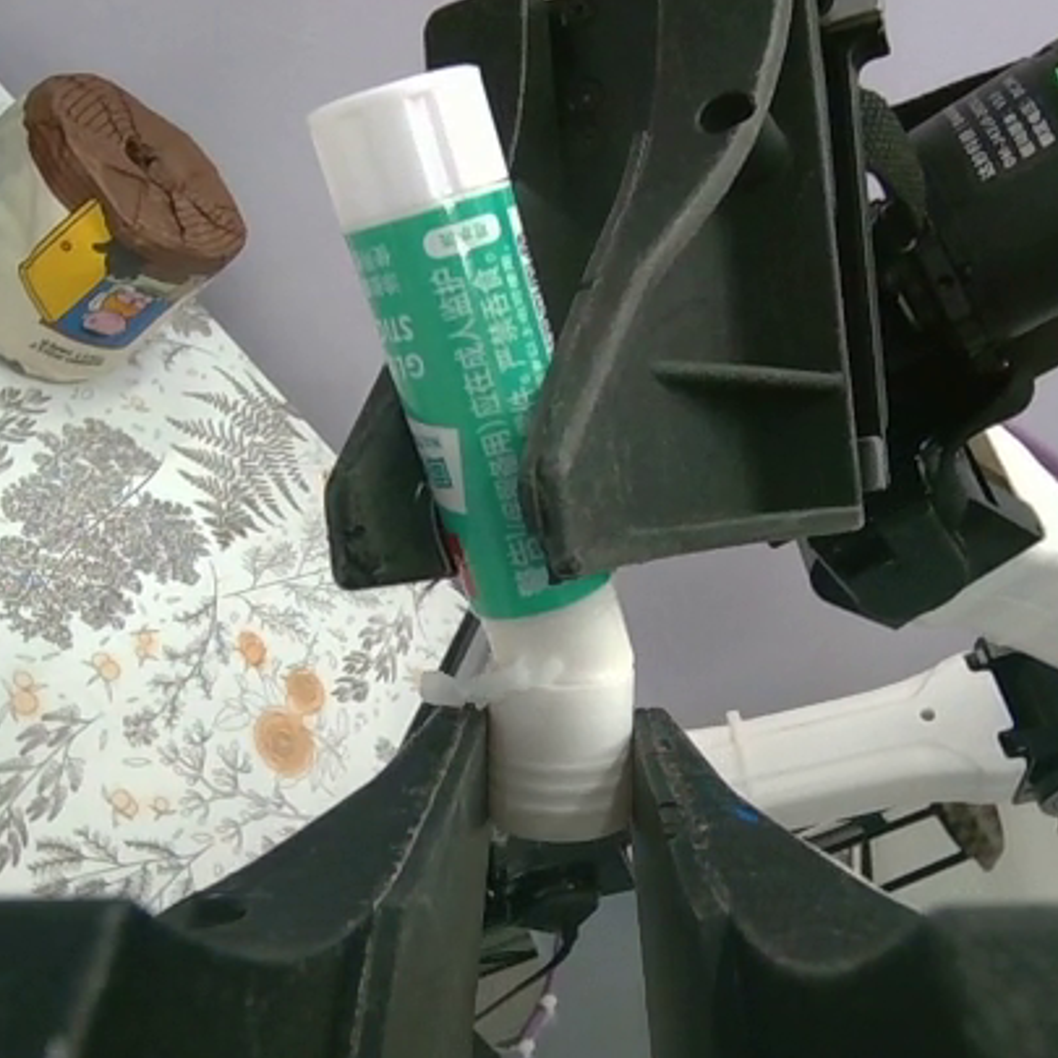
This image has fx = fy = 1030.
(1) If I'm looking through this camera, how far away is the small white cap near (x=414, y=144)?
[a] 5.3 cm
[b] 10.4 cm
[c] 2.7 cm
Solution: b
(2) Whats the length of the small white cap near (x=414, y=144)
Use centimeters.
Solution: 1.8 cm
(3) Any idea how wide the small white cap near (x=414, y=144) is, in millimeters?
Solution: 12 mm
